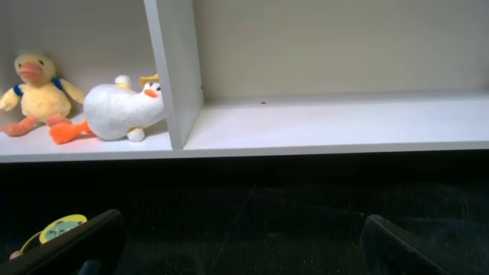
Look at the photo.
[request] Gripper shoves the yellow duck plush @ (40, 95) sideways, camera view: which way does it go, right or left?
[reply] left
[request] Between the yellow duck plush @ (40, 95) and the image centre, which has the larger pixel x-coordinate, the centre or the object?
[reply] the centre
